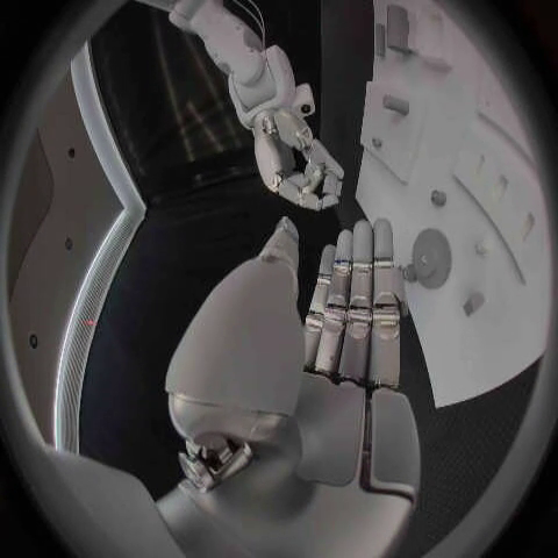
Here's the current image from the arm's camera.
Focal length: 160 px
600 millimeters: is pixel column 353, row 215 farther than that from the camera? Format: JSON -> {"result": false}
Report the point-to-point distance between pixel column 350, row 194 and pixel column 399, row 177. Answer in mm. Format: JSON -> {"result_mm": 214}
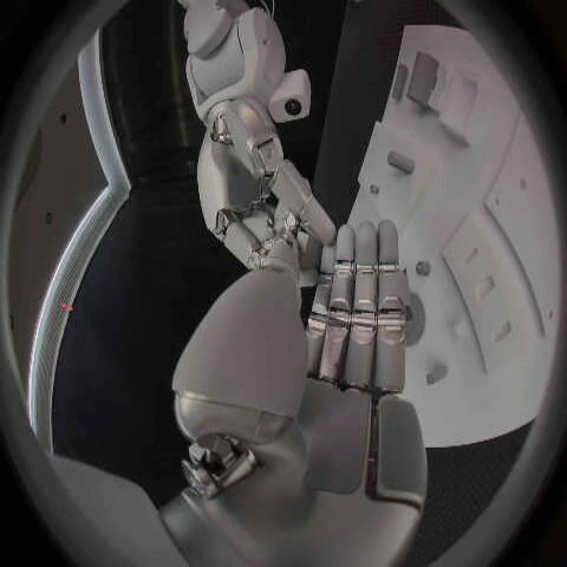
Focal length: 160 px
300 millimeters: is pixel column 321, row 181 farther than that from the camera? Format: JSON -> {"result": true}
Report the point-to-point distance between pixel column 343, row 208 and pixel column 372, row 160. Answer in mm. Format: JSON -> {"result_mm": 157}
